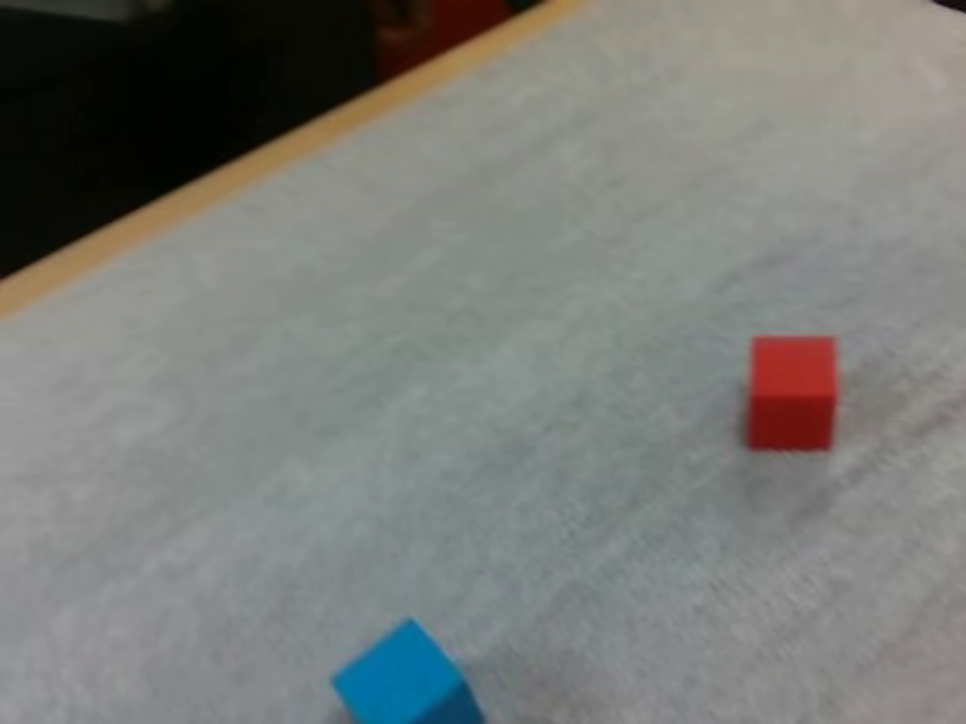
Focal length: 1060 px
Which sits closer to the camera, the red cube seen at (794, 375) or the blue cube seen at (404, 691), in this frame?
It's the blue cube.
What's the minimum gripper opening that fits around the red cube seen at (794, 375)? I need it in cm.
I'd estimate 3.4 cm.
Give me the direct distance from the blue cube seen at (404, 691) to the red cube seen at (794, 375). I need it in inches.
I'd say 8.1 in.
